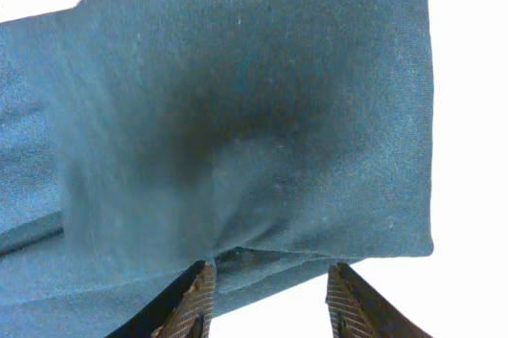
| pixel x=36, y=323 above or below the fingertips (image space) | below |
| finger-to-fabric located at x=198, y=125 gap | 85 mm |
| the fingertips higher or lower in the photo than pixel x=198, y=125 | lower |
